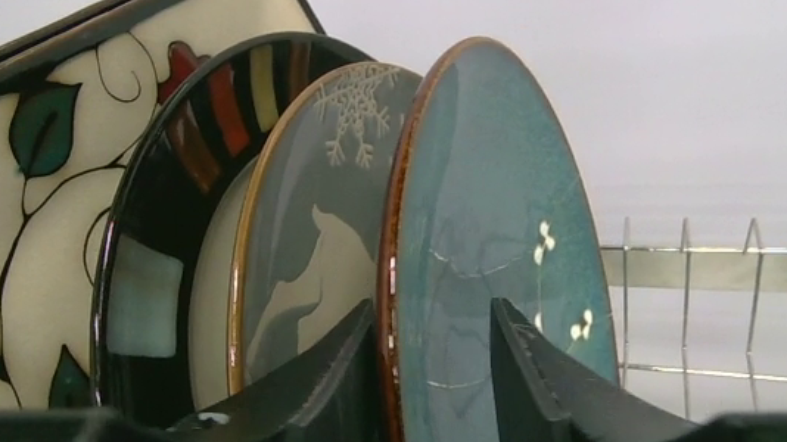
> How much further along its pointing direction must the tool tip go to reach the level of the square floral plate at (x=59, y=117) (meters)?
0.043 meters ahead.
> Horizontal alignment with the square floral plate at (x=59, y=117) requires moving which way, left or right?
Left for the square floral plate at (x=59, y=117).
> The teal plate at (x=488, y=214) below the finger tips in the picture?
No.
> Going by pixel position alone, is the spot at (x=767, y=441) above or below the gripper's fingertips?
In the image, the spot at (x=767, y=441) is below the gripper's fingertips.
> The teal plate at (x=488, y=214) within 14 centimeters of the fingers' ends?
Yes.
